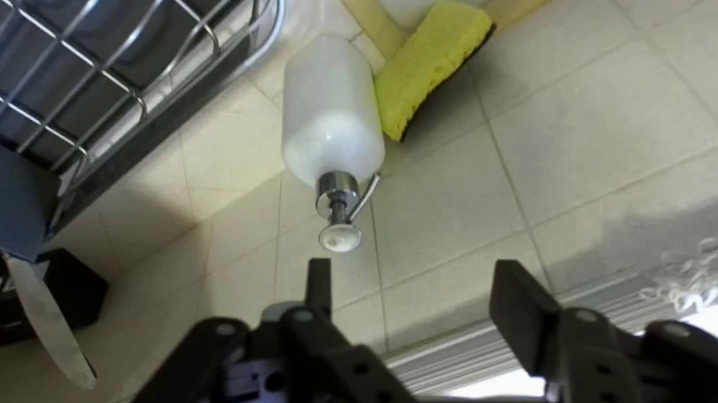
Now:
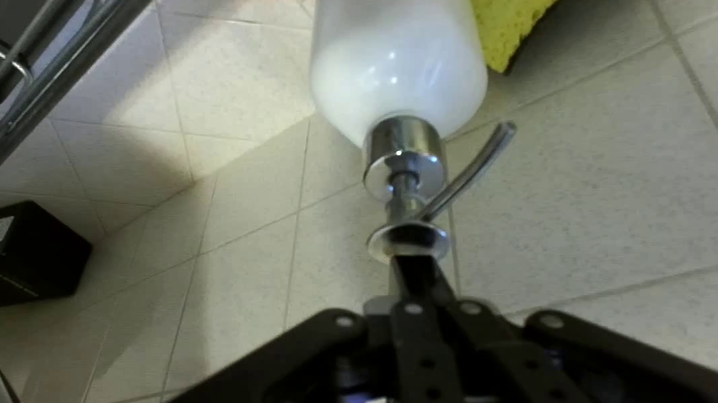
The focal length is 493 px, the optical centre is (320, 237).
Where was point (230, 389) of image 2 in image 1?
on the gripper
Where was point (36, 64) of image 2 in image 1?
[93, 148]
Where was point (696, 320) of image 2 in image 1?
[490, 268]
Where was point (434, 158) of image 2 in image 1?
[354, 193]
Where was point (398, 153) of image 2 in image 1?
[333, 190]
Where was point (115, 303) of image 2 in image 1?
[136, 322]
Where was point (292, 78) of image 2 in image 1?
[268, 146]
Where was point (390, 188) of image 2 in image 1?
[331, 210]
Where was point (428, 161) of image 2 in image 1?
[351, 194]
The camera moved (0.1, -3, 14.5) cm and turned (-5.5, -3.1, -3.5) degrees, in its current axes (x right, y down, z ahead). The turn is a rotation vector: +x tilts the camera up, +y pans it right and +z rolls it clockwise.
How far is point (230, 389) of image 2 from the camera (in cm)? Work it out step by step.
In image 1: it moves with the camera, so can't triangulate
Depth by eye ≈ 9.5 cm
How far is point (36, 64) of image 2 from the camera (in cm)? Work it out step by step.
In image 1: (93, 148)
Lens distortion: small
Without the rotation = (93, 148) rotated by (5.5, 3.1, 3.5) degrees = (127, 88)
Parallax in x = 127 − 36 = 91 px
Pixels from centre = 127 − 320 = -193 px
Depth = (focal length × move right − pixels from centre × move ahead) / parallax = (493 × 0.1 − (-193) × 14.5) / 91 = (49.3 − (-2798.5)) / 91 = 2847.8 / 91 = 31.3 cm
